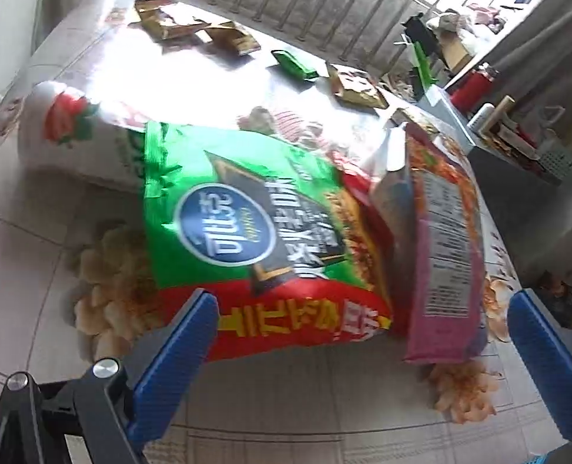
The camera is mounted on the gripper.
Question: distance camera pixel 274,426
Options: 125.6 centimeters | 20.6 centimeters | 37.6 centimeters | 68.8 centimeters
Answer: 20.6 centimeters

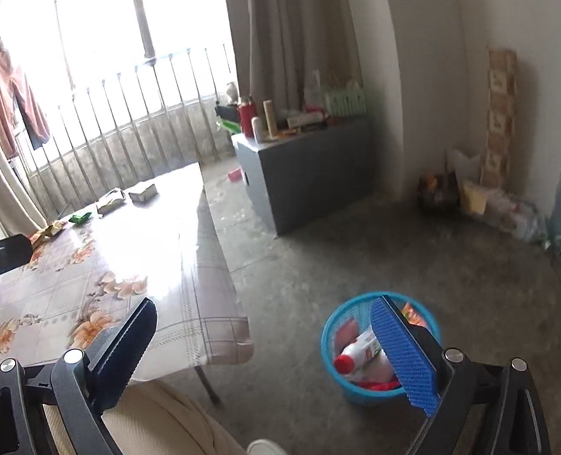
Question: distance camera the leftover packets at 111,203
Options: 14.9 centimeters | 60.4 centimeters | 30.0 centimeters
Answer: 60.4 centimeters

